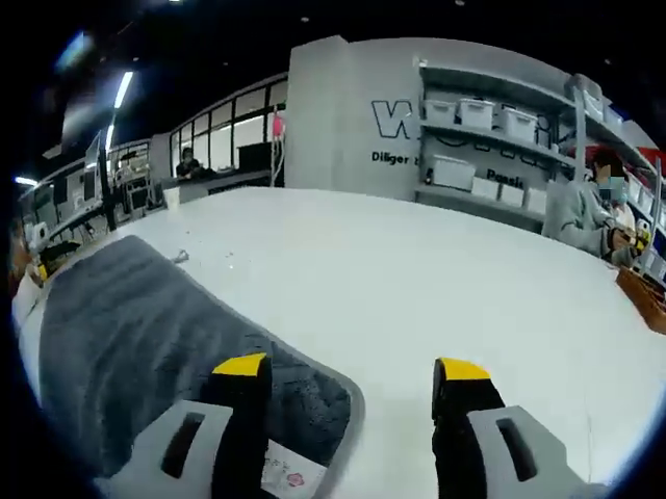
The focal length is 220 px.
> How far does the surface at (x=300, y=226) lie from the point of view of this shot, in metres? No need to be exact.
0.45
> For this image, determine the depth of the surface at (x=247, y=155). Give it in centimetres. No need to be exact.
343
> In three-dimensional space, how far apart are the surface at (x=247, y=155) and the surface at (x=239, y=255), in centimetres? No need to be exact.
400
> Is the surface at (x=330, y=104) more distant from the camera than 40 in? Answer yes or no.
yes
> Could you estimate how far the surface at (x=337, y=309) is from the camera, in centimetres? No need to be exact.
22
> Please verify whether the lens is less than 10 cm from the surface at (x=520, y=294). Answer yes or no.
no
